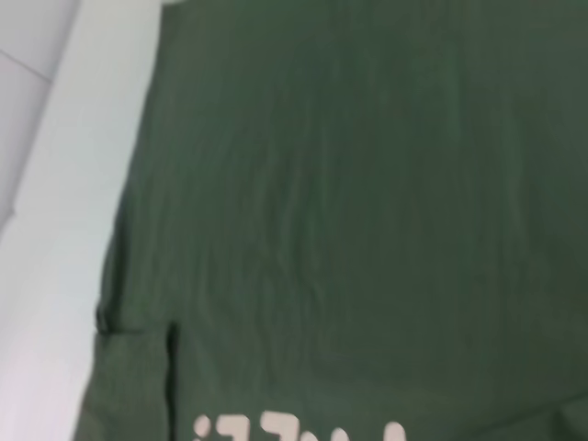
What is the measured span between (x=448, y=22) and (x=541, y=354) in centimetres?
23.4

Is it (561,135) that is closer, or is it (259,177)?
(561,135)

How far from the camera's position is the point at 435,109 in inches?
14.36

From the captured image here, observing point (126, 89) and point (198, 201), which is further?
point (126, 89)

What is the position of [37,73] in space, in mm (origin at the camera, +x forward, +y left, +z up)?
(897, 418, 239)

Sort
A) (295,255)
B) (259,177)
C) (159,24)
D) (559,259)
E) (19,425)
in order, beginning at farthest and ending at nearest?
(159,24) → (19,425) → (259,177) → (295,255) → (559,259)

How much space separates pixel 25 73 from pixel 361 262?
0.75m

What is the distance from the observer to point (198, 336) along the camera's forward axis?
437mm

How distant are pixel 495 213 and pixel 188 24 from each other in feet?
1.56

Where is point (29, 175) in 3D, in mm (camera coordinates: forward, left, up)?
(821, 394, 69)

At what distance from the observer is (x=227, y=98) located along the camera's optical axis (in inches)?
21.22

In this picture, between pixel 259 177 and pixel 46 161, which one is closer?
pixel 259 177

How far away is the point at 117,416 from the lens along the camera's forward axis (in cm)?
46.6

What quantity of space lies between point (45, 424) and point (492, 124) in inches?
19.29

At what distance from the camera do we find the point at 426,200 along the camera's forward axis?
34.3 centimetres

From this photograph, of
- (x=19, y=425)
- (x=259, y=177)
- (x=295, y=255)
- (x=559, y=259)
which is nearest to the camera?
(x=559, y=259)

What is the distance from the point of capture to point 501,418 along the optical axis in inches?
10.57

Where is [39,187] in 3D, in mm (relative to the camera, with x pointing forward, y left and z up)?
(779, 360, 49)

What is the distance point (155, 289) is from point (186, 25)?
13.08 inches

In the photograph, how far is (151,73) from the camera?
67.4cm

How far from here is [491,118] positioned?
1.096ft

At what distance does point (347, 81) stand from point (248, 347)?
215mm

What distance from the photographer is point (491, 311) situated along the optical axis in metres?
0.29
